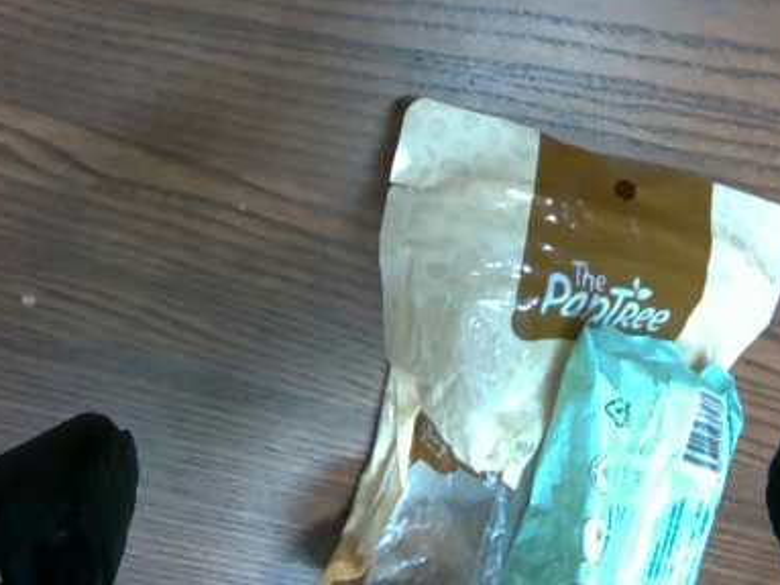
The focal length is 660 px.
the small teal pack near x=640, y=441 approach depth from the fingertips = 3 inches
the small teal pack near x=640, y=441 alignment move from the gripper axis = 2 inches to the right / 3 inches down
